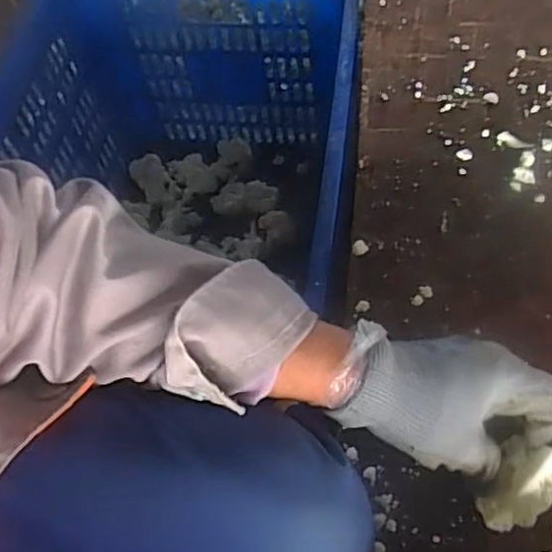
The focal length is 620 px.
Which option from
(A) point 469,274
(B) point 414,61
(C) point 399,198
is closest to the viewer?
(A) point 469,274

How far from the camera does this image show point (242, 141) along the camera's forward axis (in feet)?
3.109

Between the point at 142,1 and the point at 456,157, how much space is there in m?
0.463

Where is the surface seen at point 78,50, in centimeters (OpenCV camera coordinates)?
(-24.9, -28.4, 84.9)

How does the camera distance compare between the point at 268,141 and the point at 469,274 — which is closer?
the point at 469,274

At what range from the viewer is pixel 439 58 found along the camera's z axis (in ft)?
1.954

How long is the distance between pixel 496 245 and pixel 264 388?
24.7 cm

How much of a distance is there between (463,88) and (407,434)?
0.365 meters

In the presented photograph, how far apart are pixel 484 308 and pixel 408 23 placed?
0.324 metres

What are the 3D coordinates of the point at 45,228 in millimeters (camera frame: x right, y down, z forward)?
(-111, -22, 317)

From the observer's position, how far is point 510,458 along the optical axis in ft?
1.199

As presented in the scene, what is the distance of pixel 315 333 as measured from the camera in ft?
1.137

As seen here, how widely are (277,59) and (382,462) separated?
0.584 meters

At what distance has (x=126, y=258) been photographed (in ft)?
1.113

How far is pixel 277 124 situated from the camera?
0.926 metres

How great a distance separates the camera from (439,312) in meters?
0.458

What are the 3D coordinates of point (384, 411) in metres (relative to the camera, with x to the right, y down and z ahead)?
(0.058, 0.072, 0.326)

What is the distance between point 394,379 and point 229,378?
8.8 centimetres

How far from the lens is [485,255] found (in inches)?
18.75

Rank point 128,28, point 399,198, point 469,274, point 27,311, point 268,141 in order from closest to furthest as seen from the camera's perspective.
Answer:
point 27,311
point 469,274
point 399,198
point 128,28
point 268,141

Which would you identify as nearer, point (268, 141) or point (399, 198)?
point (399, 198)

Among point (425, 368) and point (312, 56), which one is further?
point (312, 56)

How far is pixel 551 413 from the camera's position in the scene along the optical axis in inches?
13.53
